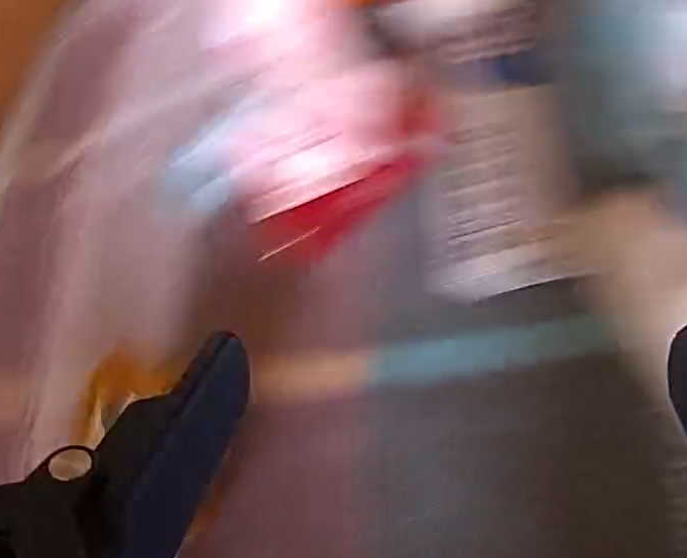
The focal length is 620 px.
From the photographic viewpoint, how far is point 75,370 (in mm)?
370

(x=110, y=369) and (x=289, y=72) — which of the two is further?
(x=110, y=369)

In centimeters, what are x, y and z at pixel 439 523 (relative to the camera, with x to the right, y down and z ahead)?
(3.1, 9.1, 21.6)

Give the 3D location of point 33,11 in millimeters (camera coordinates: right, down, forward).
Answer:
(-349, -265, 570)

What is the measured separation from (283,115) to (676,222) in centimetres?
16.6

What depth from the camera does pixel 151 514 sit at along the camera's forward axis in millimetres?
83

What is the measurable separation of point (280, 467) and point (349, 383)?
49 millimetres

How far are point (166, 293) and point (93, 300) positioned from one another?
0.244ft

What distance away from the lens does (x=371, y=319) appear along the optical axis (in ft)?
0.87

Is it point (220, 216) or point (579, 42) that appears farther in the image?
point (220, 216)

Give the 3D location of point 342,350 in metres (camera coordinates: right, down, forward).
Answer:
(-0.001, 0.031, 0.267)

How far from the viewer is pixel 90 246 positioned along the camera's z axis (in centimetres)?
41.2

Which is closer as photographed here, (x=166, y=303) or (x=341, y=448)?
(x=341, y=448)

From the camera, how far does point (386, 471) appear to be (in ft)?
0.77

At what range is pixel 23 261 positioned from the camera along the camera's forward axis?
0.45 metres

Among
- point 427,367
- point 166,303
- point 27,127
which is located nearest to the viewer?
point 427,367

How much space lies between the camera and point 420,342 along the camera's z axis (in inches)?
9.77

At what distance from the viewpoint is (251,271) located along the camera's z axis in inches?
12.43

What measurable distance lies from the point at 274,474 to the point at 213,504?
0.128ft

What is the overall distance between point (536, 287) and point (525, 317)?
0.01 m

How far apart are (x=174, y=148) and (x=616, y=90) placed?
282mm

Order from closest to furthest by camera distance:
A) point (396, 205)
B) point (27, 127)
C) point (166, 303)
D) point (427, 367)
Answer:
point (427, 367), point (396, 205), point (166, 303), point (27, 127)

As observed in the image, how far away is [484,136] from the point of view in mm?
268
